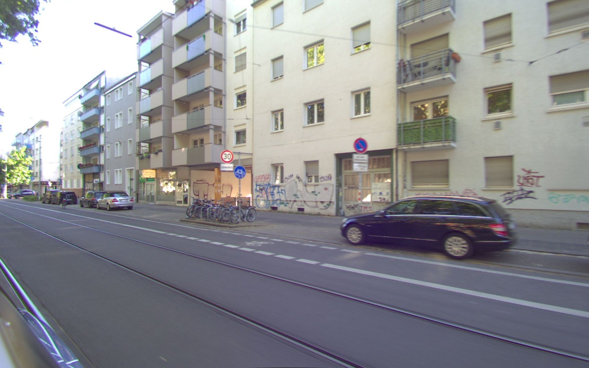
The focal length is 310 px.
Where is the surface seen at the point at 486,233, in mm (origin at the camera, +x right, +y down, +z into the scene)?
(4385, 1085, 6813)

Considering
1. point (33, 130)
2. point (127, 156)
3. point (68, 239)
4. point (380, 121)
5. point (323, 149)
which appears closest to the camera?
point (68, 239)

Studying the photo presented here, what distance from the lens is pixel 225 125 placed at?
23.9 m

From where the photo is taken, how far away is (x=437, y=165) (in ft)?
44.8

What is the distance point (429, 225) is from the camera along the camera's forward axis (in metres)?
7.70

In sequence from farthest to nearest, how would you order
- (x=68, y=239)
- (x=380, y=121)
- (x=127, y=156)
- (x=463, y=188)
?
(x=127, y=156), (x=380, y=121), (x=463, y=188), (x=68, y=239)

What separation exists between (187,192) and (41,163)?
61.6m

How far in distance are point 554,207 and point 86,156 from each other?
176 ft

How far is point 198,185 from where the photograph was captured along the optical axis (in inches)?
1100

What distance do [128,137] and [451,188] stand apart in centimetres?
3511

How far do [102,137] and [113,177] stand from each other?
7.45 m

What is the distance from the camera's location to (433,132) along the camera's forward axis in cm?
1297

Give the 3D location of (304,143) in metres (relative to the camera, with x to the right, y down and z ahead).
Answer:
(0.85, -2.33, 18.36)

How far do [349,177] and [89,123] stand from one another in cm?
4775

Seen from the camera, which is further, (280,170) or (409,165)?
(280,170)

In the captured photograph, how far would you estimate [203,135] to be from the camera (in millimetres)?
26192

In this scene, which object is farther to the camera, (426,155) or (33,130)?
(33,130)

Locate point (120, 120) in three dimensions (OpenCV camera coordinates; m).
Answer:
(-21.36, -7.69, 38.50)

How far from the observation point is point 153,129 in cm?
2887

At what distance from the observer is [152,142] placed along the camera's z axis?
1242 inches

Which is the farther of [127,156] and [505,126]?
[127,156]

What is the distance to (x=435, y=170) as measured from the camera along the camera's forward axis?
1374cm

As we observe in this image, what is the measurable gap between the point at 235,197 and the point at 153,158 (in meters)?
8.46
